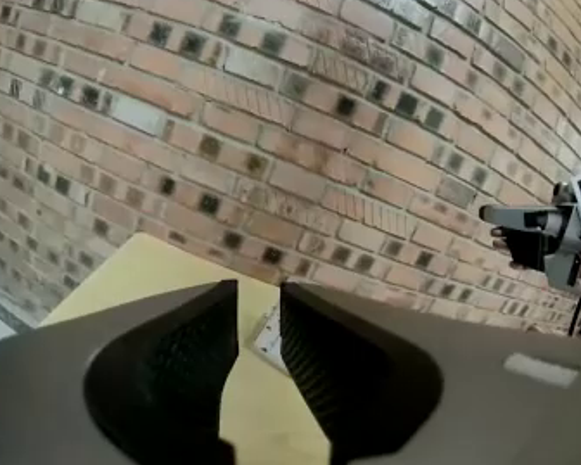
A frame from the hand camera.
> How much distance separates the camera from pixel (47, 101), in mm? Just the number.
397
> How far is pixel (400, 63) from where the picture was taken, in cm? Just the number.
43.9
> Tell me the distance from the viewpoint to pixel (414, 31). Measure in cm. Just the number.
41.1
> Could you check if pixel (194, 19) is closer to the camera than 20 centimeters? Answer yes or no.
No.
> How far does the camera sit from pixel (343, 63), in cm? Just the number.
43.2
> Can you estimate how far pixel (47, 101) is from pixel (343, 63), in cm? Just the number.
68.3
